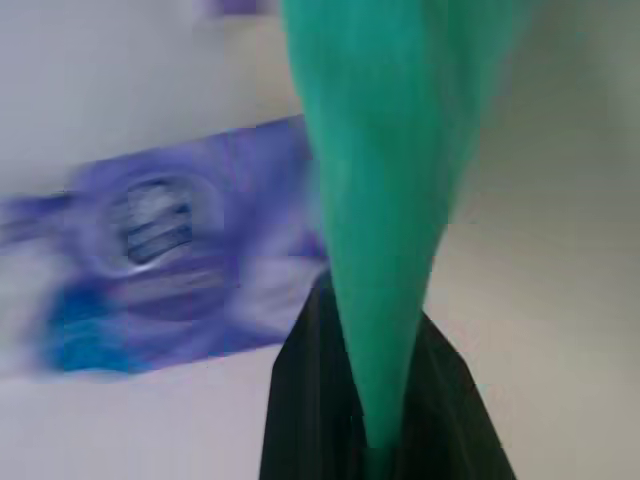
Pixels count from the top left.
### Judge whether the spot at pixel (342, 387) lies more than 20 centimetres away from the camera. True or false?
False.

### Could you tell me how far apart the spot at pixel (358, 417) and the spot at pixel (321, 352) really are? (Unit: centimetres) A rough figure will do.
1 centimetre.

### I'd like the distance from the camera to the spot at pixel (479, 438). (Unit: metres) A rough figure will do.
0.06 metres.

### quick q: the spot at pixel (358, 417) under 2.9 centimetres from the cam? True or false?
False.

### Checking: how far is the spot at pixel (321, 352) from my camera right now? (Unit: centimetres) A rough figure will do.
6 centimetres.

